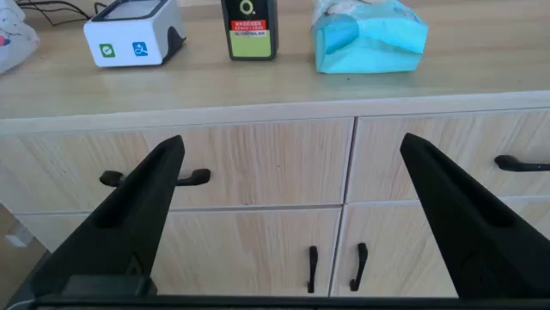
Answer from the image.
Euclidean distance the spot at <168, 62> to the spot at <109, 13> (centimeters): 10.0
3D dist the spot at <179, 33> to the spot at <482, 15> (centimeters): 47.9
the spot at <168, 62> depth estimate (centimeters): 36.8
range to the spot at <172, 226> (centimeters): 37.5
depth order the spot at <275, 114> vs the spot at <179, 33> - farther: spot at <179, 33>
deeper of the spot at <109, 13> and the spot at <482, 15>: spot at <482, 15>
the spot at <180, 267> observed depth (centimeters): 46.3
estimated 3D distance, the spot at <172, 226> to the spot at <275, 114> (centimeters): 22.0
